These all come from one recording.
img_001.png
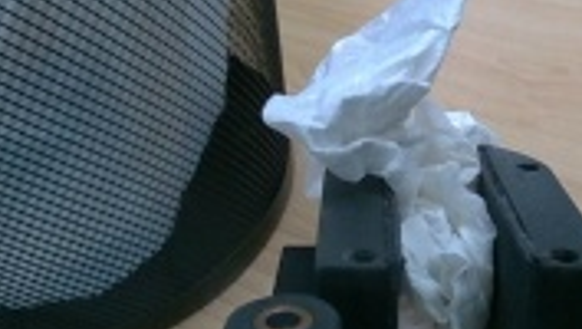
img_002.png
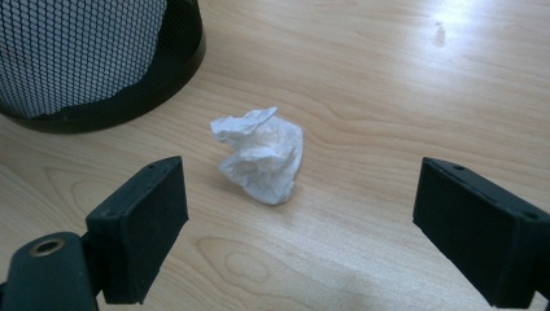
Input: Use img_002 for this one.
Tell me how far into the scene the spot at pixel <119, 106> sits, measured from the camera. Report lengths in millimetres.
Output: Approx. 213 mm.
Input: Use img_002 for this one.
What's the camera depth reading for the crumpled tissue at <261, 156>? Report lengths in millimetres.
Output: Approx. 151 mm.
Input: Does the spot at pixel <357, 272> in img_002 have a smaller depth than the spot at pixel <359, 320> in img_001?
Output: No.
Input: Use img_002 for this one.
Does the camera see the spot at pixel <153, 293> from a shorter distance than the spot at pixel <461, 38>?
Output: Yes.
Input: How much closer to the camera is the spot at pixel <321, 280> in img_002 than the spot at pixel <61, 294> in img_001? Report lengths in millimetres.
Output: 129 mm.
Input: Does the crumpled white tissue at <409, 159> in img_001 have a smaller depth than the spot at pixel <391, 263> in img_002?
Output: Yes.
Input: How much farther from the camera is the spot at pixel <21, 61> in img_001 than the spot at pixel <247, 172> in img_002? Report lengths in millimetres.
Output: 40 mm.
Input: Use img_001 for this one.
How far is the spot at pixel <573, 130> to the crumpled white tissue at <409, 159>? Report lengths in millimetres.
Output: Approx. 238 mm.
